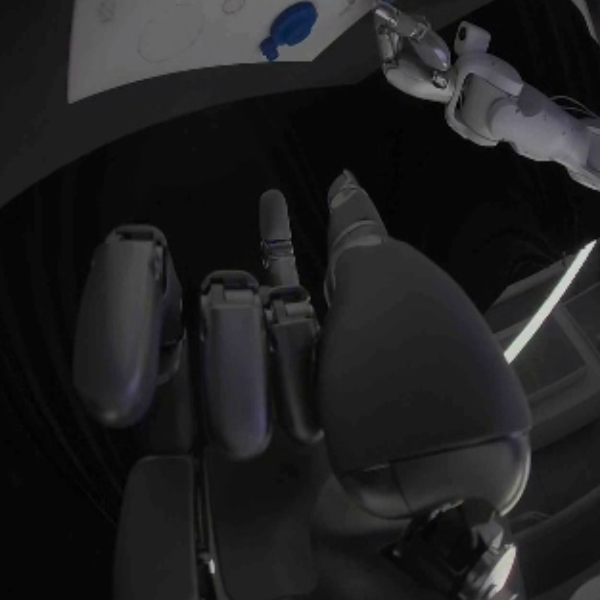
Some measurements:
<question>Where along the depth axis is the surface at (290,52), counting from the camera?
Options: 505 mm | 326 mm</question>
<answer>326 mm</answer>
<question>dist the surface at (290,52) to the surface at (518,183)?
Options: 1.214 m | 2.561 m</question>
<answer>1.214 m</answer>
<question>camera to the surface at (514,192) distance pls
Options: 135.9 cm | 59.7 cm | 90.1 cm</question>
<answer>90.1 cm</answer>
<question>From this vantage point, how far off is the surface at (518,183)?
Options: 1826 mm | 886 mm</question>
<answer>886 mm</answer>
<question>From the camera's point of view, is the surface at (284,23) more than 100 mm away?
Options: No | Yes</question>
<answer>Yes</answer>
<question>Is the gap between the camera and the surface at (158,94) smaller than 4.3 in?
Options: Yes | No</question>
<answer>No</answer>
